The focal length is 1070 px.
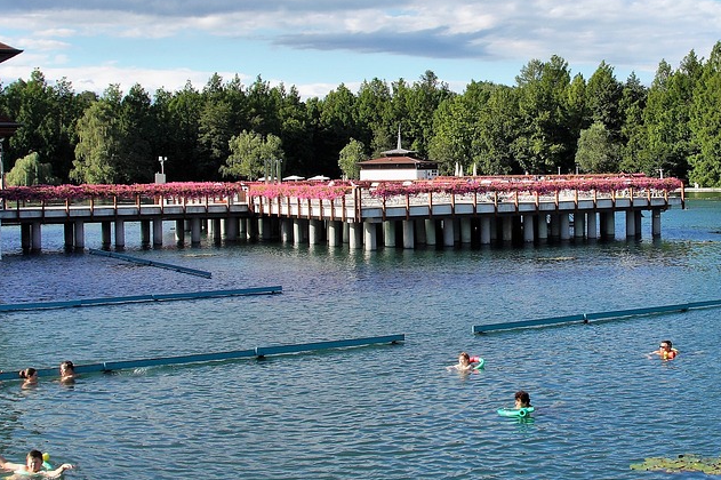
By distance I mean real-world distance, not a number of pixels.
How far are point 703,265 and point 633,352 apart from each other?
2367cm

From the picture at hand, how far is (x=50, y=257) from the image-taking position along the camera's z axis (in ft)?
214

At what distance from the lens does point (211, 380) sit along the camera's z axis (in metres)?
28.3

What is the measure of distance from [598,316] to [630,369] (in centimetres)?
797

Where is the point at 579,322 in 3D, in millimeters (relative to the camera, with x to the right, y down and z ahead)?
(7281, 2773, 35157)

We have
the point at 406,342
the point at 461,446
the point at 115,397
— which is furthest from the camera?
the point at 406,342

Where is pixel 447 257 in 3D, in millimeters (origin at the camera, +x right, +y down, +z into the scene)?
(4758, 970, 58341)

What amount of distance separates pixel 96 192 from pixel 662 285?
1503 inches

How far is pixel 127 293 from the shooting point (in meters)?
45.6

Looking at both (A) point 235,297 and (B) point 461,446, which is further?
(A) point 235,297

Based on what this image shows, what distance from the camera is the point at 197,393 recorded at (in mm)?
26846

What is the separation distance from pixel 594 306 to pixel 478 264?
15667 mm

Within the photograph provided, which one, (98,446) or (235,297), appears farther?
(235,297)

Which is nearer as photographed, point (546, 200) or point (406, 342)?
point (406, 342)

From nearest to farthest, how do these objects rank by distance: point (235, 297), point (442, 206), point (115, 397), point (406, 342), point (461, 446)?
point (461, 446) → point (115, 397) → point (406, 342) → point (235, 297) → point (442, 206)

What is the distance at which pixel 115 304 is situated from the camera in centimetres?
4218

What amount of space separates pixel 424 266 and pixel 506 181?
19.4 meters

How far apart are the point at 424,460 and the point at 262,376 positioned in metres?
8.62

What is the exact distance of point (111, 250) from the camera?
69.0 meters

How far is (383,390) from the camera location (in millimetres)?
26567

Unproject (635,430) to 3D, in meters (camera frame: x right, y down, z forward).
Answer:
(5.73, 3.98, 22.05)

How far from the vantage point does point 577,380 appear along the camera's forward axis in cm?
2687

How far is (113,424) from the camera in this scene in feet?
79.9
